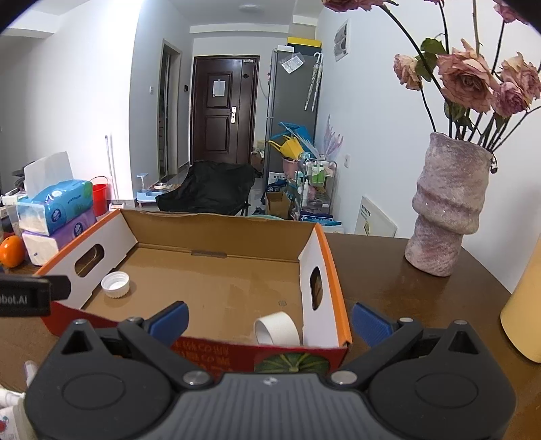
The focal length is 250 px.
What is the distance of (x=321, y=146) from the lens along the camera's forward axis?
231.2cm

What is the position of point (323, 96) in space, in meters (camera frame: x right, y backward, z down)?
(0.540, -2.266, -1.546)

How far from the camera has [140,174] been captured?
2.460 metres

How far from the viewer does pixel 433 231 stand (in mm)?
363

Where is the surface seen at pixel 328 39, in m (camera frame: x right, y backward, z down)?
(0.590, -1.906, -2.118)

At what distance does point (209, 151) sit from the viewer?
4.278 metres

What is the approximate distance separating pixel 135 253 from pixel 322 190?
1633 millimetres

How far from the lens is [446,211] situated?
0.325m

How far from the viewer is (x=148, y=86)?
2.284m

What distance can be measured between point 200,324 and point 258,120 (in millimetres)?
4398

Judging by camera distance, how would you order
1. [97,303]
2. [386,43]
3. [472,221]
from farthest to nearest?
[386,43]
[472,221]
[97,303]

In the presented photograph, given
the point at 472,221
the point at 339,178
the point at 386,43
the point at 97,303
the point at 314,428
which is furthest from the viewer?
the point at 339,178

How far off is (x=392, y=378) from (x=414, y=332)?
0.100 ft

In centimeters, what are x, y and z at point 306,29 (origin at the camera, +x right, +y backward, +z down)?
(46.9, -247.0, -292.1)

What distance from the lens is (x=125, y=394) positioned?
0.142ft

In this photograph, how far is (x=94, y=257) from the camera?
0.291m

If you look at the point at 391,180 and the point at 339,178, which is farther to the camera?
the point at 339,178

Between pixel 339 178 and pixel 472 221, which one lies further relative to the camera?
pixel 339 178

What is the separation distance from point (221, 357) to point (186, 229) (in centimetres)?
24.6

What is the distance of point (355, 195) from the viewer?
1.492 metres

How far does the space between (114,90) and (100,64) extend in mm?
420

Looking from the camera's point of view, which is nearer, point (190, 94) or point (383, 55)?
point (383, 55)

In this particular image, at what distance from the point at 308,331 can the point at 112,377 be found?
224 mm
